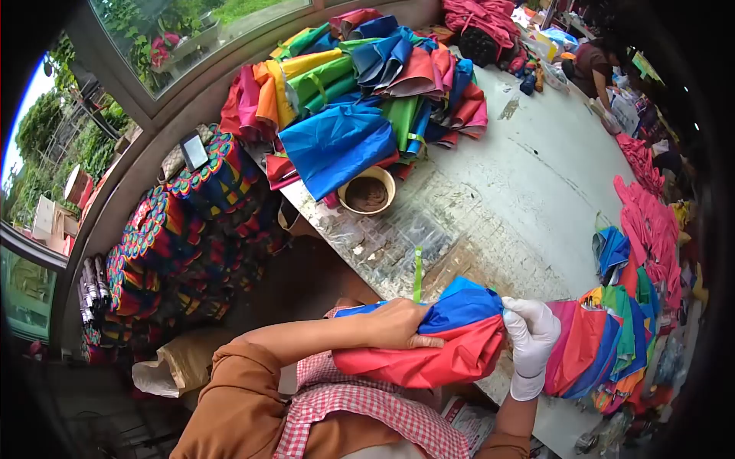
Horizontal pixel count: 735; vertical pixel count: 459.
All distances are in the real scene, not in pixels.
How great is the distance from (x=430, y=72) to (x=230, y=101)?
2.060 feet

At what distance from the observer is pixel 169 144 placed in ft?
1.822

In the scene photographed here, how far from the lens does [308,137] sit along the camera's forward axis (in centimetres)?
55.6

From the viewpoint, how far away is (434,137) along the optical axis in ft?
2.311

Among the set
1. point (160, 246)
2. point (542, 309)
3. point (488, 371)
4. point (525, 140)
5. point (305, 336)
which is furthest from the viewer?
point (525, 140)

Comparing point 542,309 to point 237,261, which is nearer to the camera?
point 542,309

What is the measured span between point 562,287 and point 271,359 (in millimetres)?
801

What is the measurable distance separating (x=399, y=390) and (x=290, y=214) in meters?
0.687

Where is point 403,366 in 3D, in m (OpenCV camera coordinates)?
(0.061, 0.184, 0.291)

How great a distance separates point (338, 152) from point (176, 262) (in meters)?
0.721

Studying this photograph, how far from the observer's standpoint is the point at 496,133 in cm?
72.6

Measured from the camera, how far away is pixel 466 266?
57.9 centimetres

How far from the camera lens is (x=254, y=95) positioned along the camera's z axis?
1.870 feet

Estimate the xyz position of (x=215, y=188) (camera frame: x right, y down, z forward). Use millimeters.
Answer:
(-455, -151, 628)

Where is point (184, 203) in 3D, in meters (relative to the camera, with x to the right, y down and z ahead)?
(-0.558, -0.104, 0.590)

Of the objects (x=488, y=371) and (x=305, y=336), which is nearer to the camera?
(x=488, y=371)

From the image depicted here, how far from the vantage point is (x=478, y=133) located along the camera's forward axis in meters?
0.699

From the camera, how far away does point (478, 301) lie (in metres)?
0.241

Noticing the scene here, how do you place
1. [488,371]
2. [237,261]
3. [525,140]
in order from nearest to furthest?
1. [488,371]
2. [525,140]
3. [237,261]

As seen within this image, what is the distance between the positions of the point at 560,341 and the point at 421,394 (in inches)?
18.50

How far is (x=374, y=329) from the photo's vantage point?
299 mm

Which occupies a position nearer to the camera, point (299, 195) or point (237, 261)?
point (299, 195)

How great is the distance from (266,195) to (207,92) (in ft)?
1.564
